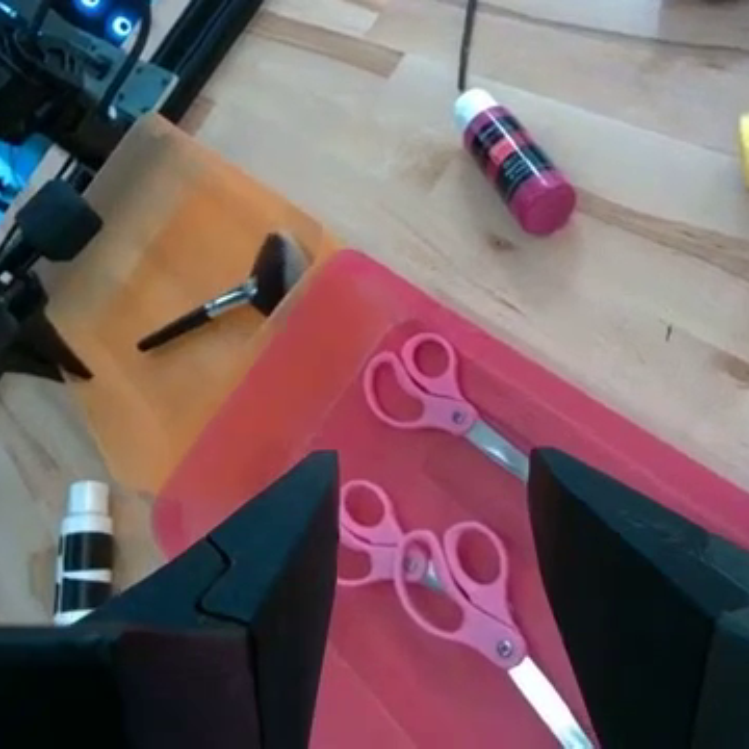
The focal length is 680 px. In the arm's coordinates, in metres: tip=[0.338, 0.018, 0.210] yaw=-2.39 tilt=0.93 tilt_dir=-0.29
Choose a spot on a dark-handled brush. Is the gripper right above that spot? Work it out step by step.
Dark-handled brush: pixel (283, 261)
Spot straight below the gripper: (711, 589)
Gap right in the picture ≈ -0.225 m
Gap up in the picture ≈ 0.221 m
Picture right, in the arm's axes = (cos(yaw), sin(yaw)) = (cos(-2.39), sin(-2.39)) = (-0.731, -0.683)
Picture up, in the arm's axes = (-sin(yaw), cos(yaw)) = (0.683, -0.731)
Move = gap right × picture right + gap up × picture up = -0.225 × (-0.731, -0.683) + 0.221 × (0.683, -0.731) = (0.315, -0.008) m
Target = tip + move = (0.338, 0.018) + (0.315, -0.008) = (0.653, 0.010) m
Length of the move = √(0.315² + (-0.008)²) = 0.315 m
Lined up (within 0.02 m)? 0.315 ≥ 0.02, so no
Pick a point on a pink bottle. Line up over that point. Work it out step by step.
Pink bottle: pixel (533, 186)
Spot straight below the gripper: (711, 589)
Gap right in the picture ≈ -0.044 m
Gap up in the picture ≈ 0.197 m
Picture right, in the arm's axes = (cos(yaw), sin(yaw)) = (cos(-2.39), sin(-2.39)) = (-0.731, -0.683)
Picture up, in the arm's axes = (-sin(yaw), cos(yaw)) = (0.683, -0.731)
Move = gap right × picture right + gap up × picture up = -0.044 × (-0.731, -0.683) + 0.197 × (0.683, -0.731) = (0.167, -0.114) m
Target = tip + move = (0.338, 0.018) + (0.167, -0.114) = (0.505, -0.096) m
Length of the move = √(0.167² + (-0.114)²) = 0.202 m
Lined up before the move (within 0.02 m)? 0.202 ≥ 0.02, so no
